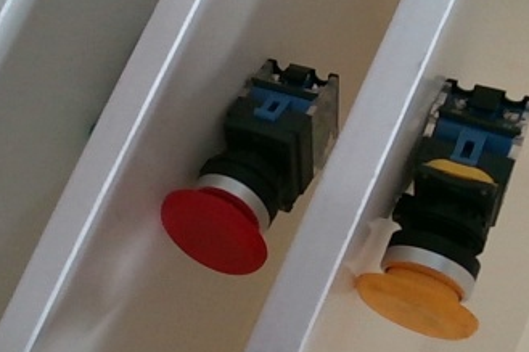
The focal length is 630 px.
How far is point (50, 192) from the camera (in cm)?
25.0
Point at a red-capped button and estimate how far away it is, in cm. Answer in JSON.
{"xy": [211, 224], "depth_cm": 20.0}
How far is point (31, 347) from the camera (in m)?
0.164
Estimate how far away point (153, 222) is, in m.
0.201
